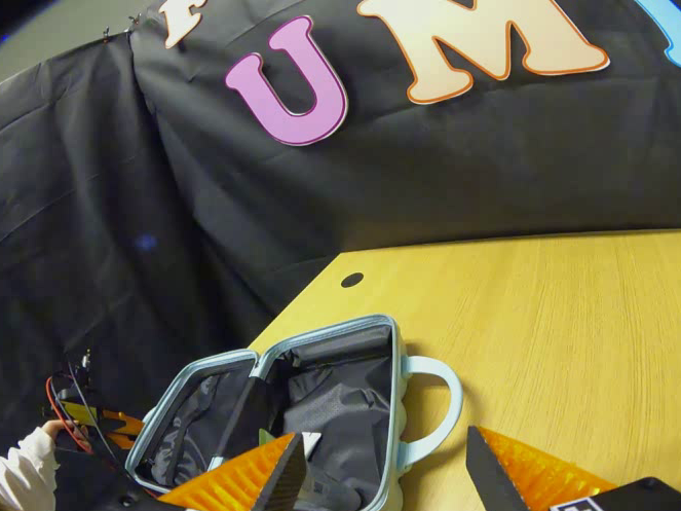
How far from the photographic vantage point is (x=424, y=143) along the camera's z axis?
60.0 cm

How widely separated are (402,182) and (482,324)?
373 mm

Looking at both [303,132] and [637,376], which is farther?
[303,132]

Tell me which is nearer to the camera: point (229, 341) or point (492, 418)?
point (492, 418)

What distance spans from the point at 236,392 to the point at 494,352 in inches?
15.51

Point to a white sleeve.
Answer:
[16,478]

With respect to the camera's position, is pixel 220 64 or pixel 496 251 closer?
pixel 496 251

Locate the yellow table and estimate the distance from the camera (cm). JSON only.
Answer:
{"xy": [597, 350], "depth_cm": 31.3}

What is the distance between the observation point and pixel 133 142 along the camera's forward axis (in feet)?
2.854

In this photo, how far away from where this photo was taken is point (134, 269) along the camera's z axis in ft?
2.813

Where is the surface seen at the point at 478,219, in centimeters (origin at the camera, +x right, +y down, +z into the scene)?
(27.7, -8.9, 63.5)

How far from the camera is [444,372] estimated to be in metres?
0.338

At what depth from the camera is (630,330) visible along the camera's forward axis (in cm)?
30.5

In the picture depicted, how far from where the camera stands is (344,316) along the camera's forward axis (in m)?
0.636

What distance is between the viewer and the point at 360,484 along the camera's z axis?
276 millimetres

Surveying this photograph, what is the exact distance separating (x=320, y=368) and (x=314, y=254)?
0.482 meters

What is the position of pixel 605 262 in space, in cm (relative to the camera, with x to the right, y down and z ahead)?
(44.7, -0.3, 43.6)

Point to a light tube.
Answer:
(310,444)

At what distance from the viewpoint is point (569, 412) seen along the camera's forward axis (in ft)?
0.864

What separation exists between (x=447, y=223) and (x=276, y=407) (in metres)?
0.520
